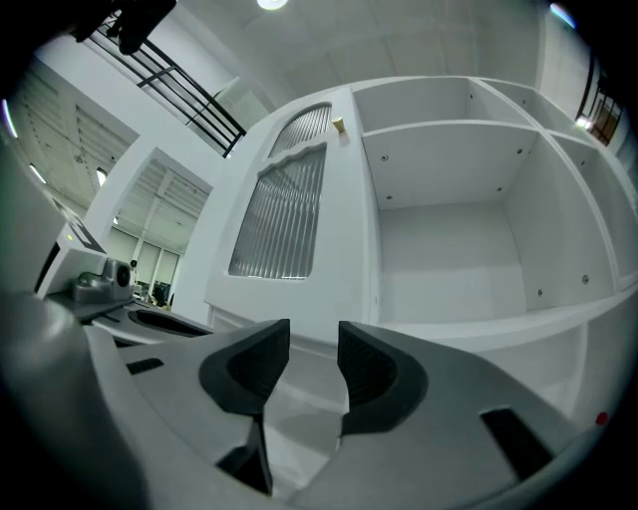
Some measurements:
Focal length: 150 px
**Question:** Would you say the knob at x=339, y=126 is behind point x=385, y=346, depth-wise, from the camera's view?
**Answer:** yep

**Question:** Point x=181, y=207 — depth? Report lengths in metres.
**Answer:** It's about 2.098 metres away.

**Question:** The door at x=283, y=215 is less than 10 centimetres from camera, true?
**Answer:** nope

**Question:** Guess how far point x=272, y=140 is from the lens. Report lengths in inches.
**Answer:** 14.7 inches.

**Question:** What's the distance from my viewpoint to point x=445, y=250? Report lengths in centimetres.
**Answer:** Maybe 30.9 centimetres.

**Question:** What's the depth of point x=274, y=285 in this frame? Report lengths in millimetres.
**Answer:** About 178 millimetres.

